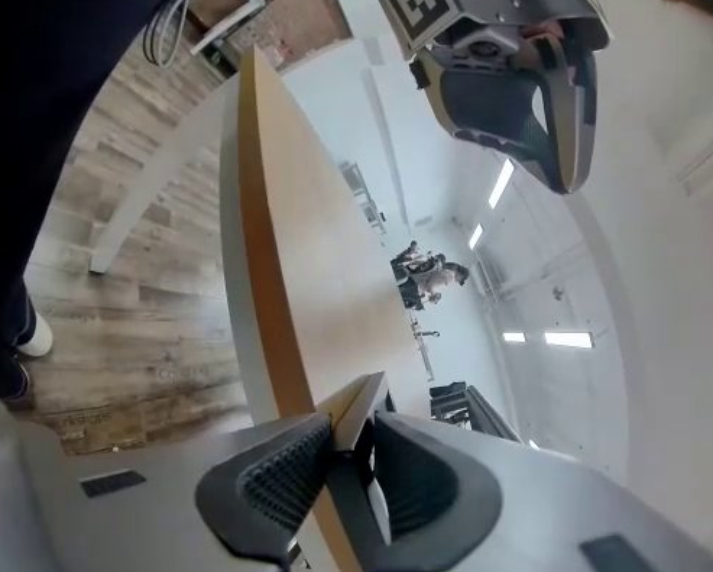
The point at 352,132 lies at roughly 327.7 cm from the camera.
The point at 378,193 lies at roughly 478.3 cm from the camera.
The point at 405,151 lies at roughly 380.6 cm from the camera.
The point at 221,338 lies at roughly 80.7 cm from the camera.
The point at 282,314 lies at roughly 11.5 cm from the camera.
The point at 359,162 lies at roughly 392.2 cm from the camera.
